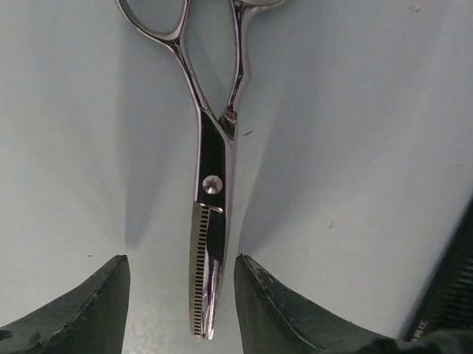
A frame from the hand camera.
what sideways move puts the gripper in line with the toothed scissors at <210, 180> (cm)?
1 right
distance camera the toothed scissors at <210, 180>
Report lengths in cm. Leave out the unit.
14
